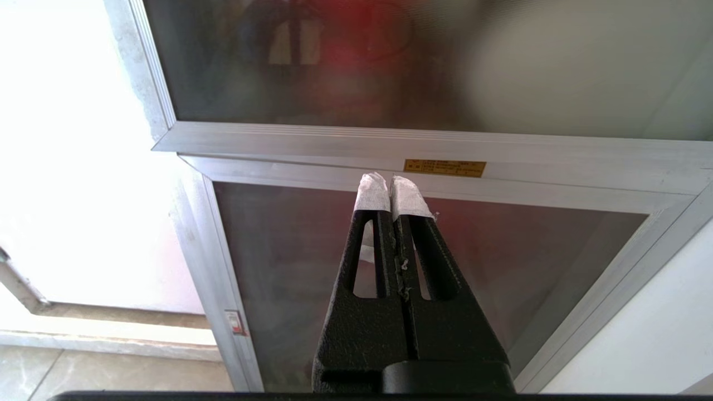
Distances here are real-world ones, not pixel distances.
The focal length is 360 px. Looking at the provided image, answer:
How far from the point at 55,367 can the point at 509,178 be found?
142.3 cm

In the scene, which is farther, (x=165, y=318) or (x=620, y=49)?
(x=165, y=318)

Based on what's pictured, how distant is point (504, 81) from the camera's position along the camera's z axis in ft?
1.17

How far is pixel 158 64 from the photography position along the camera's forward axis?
1.178 ft

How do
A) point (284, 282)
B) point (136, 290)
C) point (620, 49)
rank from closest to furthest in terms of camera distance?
point (620, 49) → point (284, 282) → point (136, 290)

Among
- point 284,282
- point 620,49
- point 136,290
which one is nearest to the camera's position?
point 620,49

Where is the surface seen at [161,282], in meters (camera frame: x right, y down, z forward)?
(-0.532, 0.218, 0.965)

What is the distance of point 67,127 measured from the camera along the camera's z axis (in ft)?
2.15

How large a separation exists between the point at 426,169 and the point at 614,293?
0.36 meters

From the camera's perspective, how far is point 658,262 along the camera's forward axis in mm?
474

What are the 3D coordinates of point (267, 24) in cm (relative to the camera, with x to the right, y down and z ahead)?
(-8.5, -16.5, 33.4)

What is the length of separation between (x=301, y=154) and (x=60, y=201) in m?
0.71

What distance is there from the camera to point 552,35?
1.089 feet

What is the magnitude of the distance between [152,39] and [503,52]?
337 mm

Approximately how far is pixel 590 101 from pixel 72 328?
1.41m

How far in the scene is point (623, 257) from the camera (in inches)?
18.72

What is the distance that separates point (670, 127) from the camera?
1.221 feet

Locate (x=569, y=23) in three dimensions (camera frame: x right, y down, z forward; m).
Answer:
(0.193, -0.163, 0.326)

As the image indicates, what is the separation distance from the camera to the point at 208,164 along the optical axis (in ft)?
1.39

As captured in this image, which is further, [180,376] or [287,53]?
[180,376]

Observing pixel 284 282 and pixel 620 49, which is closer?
pixel 620 49

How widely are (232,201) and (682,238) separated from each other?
0.57m

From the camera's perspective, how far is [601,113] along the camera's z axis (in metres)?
0.37
